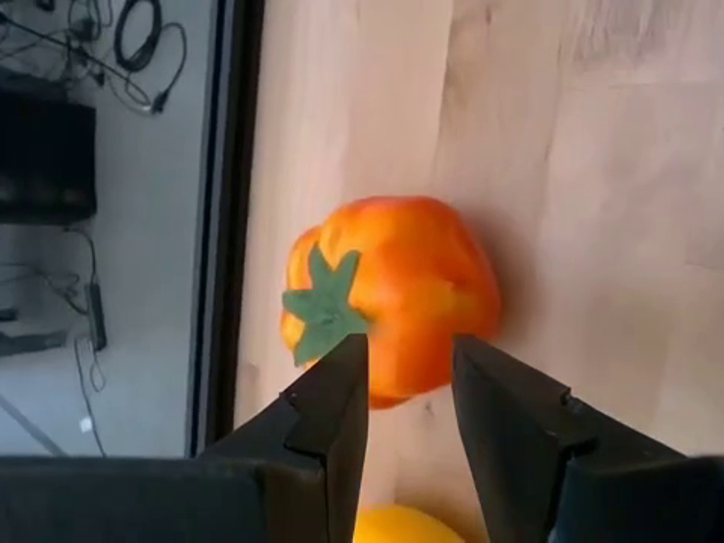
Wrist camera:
Seen from the wrist camera, the tomato-like orange fruit at x=421, y=293 is offset from the fingertips by 0.5 centimeters to the right.
In the pointing direction, the distance still to close between the jaws and the tomato-like orange fruit at x=421, y=293 is 4.1 centimeters.
